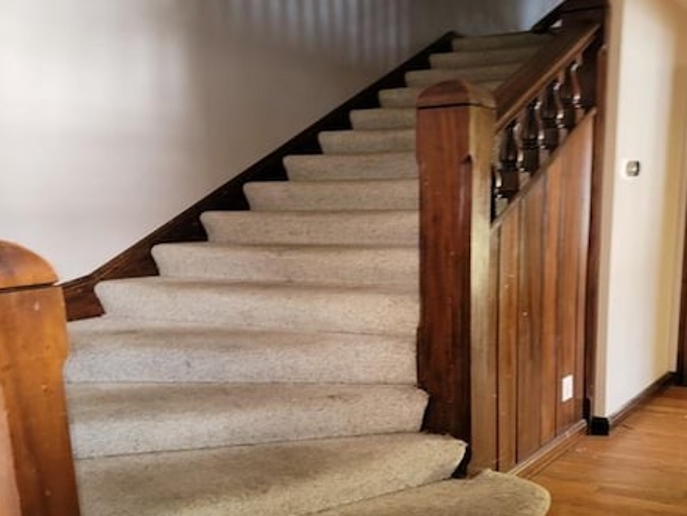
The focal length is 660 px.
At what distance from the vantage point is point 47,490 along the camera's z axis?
1012 mm

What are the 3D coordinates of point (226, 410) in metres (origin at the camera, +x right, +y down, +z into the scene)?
(-0.34, 0.44, 1.90)

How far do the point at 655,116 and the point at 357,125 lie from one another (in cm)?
153

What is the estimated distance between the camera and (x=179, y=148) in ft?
9.40

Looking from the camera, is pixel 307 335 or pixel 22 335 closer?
pixel 22 335

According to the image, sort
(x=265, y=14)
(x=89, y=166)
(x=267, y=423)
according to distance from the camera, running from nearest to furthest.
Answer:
(x=267, y=423) < (x=89, y=166) < (x=265, y=14)

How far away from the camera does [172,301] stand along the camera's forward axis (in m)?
2.49

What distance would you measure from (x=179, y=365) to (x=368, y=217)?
38.1 inches

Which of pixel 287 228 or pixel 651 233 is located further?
pixel 651 233

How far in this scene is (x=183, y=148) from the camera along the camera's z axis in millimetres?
2880

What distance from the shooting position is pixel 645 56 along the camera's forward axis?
320cm

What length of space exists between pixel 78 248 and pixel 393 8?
2524 mm

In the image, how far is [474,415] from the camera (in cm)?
202

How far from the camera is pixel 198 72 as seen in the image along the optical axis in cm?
291

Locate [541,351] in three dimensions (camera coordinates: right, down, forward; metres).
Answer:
(0.79, 0.38, 2.66)

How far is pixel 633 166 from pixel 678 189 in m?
0.83

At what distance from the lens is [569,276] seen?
2846mm

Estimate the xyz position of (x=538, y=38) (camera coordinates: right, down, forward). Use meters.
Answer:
(1.17, -1.32, 4.02)

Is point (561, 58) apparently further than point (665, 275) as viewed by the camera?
No

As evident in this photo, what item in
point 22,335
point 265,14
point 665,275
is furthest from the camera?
point 665,275

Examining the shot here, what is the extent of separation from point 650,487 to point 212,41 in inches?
101

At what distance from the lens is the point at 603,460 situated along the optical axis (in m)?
2.78

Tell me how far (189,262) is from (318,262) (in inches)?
23.0
